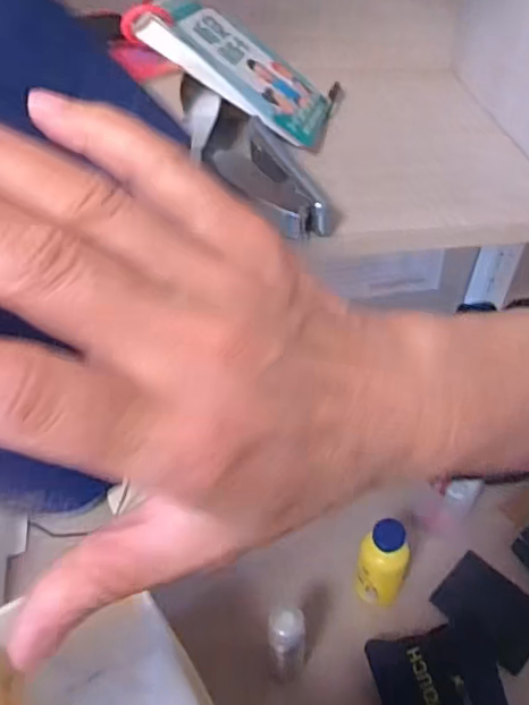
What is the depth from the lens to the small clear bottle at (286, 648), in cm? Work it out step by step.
Opposite edges: (286, 606), (286, 680)
True size parallel to the image plane ≈ 7.8 cm
Size in pixels = 680 - 606 = 74 px
Focal length ≈ 640 px
Depth = focal length × true size / size in pixels = 640 × 7.8 / 74 = 67.5 cm
